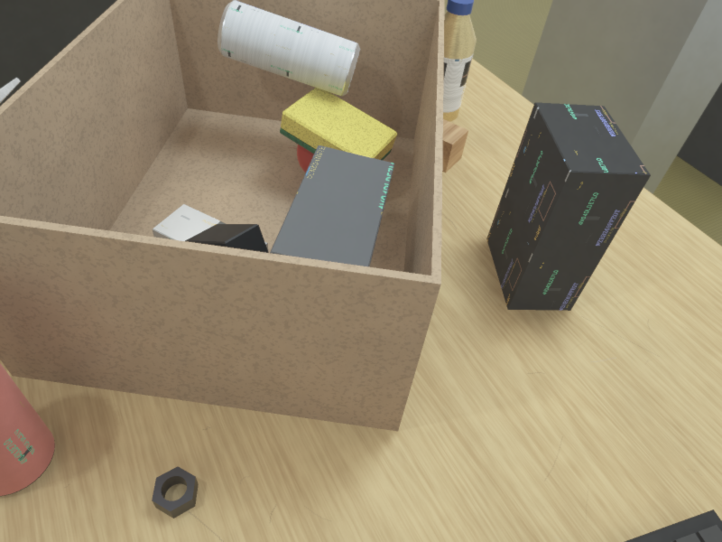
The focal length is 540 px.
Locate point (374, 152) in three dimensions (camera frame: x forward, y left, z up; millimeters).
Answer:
(522, -14, 115)

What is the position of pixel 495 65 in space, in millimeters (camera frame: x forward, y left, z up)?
(2688, -671, 1027)

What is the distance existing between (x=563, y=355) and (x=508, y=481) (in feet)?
0.436

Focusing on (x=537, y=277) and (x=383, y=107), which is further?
(x=383, y=107)

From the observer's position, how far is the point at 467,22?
0.635m

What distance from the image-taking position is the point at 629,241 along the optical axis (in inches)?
22.93

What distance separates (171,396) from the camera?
409 millimetres

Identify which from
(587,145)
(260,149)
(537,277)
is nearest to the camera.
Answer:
(587,145)

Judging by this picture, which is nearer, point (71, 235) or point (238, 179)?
point (71, 235)

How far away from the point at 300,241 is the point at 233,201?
0.798ft

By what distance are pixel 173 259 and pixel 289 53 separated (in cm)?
30.3

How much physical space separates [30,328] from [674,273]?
58.1 centimetres

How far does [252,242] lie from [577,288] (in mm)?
289

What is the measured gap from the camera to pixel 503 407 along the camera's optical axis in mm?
431

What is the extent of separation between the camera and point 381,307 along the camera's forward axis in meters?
0.305

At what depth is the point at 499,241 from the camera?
0.526 m

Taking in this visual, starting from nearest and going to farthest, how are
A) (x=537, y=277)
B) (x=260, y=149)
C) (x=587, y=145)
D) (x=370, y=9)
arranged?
(x=587, y=145)
(x=537, y=277)
(x=370, y=9)
(x=260, y=149)

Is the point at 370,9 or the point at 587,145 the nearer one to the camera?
the point at 587,145

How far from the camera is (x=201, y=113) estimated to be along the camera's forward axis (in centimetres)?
67.6

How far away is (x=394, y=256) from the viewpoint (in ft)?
1.746

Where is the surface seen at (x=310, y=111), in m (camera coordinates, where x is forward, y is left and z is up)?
(0.534, 0.050, 0.158)

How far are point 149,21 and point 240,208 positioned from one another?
0.209 metres

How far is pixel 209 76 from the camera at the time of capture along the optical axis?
64.5cm
